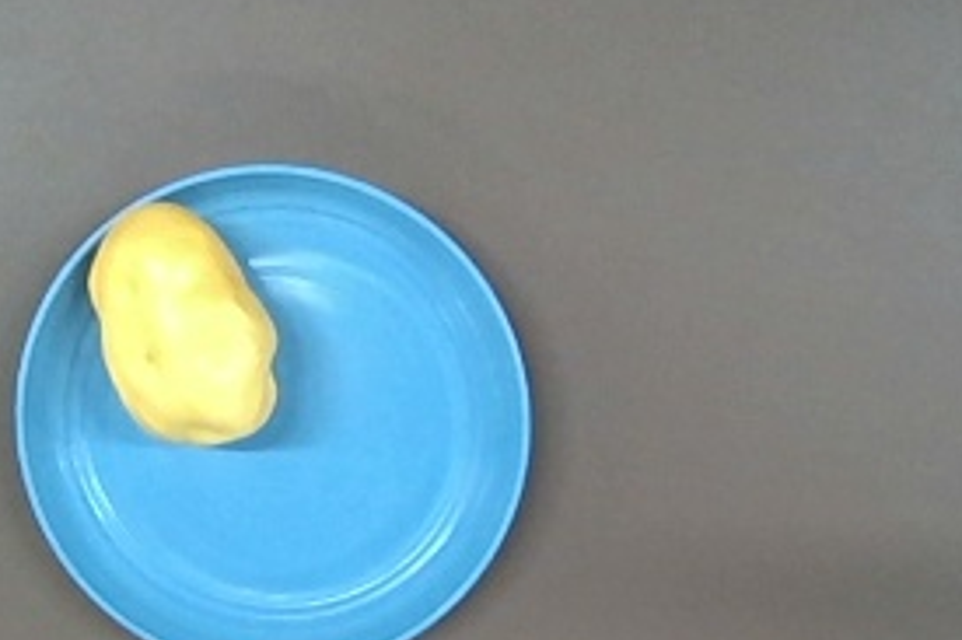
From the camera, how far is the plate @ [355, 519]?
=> Around 54.0cm
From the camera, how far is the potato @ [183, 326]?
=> Around 48.3cm
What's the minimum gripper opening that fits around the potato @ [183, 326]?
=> Around 6.2cm
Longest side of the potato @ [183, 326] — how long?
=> Around 9.1cm
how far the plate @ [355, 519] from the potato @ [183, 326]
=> Around 10.6cm
